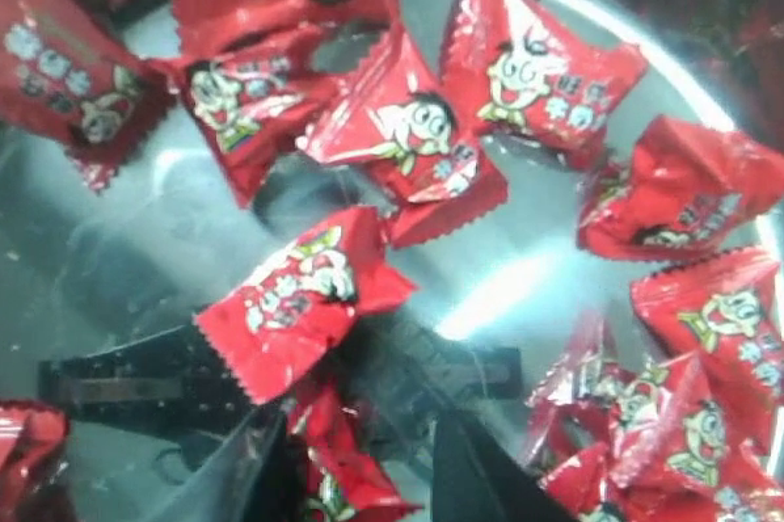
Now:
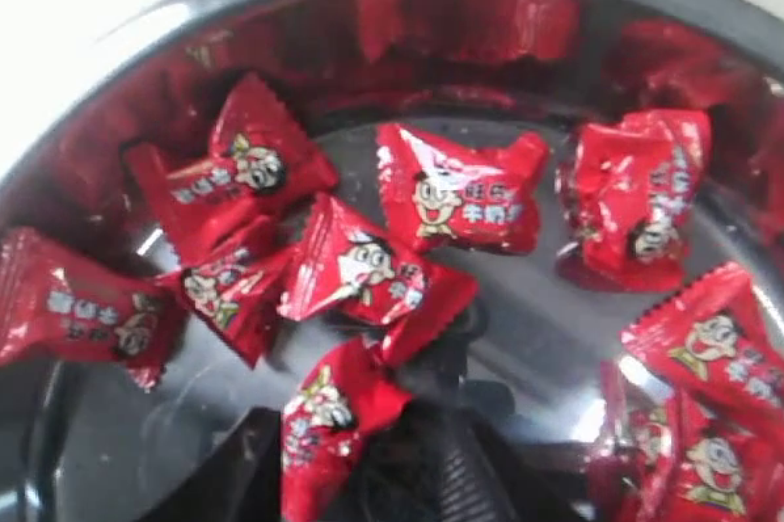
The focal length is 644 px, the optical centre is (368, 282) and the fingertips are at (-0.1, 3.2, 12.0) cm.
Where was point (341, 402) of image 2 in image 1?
[346, 272]
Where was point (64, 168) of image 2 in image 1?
out of view
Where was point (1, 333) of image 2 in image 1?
out of view
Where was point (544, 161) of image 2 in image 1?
[638, 80]
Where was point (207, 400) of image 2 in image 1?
[164, 226]
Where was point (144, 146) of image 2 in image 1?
out of view
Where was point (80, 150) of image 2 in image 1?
out of view
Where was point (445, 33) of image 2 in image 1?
out of view
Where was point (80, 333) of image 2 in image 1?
[38, 92]
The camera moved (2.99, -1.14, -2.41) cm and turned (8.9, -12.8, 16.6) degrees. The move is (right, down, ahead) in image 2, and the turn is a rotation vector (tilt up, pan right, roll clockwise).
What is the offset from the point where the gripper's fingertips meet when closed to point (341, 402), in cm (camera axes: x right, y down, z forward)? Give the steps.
Match in image 1: (346, 272)
Lens distortion: small
Without the rotation = (346, 272) rotated by (-8.9, 12.8, -16.6) degrees = (503, 358)
Shift in x = 503 - 341 = 162 px
Pixels from centre = 503 - 368 = 135 px
Depth = (focal length * move right - pixels from centre * move ahead) / shift = (644 * 2.99 - 135 * (-2.41)) / 162 = (1925.56 - (-325.35)) / 162 = 2250.91 / 162 = 13.9 cm
Right of the camera = (x - centre x) * depth / focal length = (341 - 368) * 13.9 / 644 = -0.6 cm
Down from the camera = (y - centre y) * depth / focal length = (402 - 282) * 13.9 / 644 = 2.6 cm
Offset = (right, down, depth) - fingertips = (-0.6, 2.6, 13.9) - (-0.1, 3.2, 12.0) = (-0.5, -0.6, 1.9) cm
Would closing now pinch that exact spot? no
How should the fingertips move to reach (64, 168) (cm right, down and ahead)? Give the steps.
Match in image 1: out of view, so can't triangulate
Depth ~ 13.5 cm
Right of the camera = (x - centre x) * depth / focal length = (64 - 368) * 13.5 / 644 = -6.4 cm
Down from the camera = (y - centre y) * depth / focal length = (168 - 282) * 13.5 / 644 = -2.4 cm
Offset = (right, down, depth) - fingertips = (-6.4, -2.4, 13.5) - (-0.1, 3.2, 12.0) = (-6.3, -5.6, 1.5) cm
Would closing now pinch that exact spot? no
